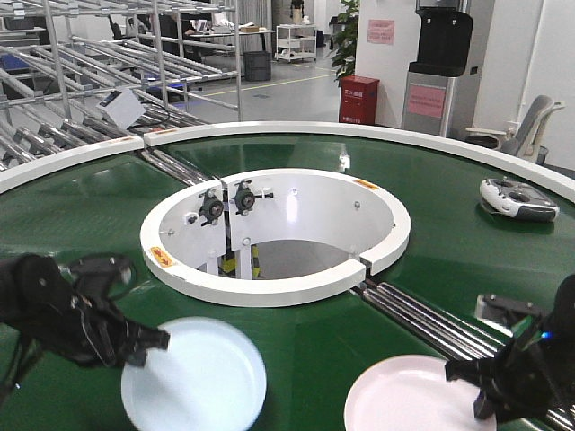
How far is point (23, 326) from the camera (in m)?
0.41
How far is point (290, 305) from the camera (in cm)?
80.8
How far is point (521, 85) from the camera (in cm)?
328.9
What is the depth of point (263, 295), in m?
0.80
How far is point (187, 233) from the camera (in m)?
1.18
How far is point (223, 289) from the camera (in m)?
0.80
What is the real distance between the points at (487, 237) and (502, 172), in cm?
47.7
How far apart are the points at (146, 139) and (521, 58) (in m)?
2.85
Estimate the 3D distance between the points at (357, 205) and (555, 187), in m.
0.57
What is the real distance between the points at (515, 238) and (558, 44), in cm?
247.8
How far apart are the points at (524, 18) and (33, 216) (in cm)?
328.0
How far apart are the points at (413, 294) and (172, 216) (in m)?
0.60
